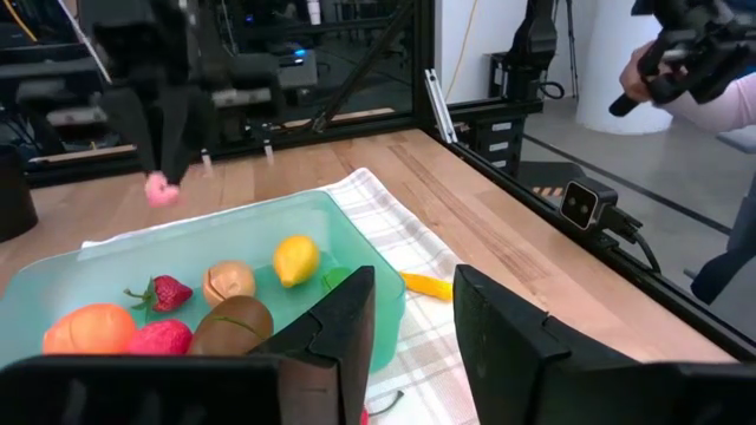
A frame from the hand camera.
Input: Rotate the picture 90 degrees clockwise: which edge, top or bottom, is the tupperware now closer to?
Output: top
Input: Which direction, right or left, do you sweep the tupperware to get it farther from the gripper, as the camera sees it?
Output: left
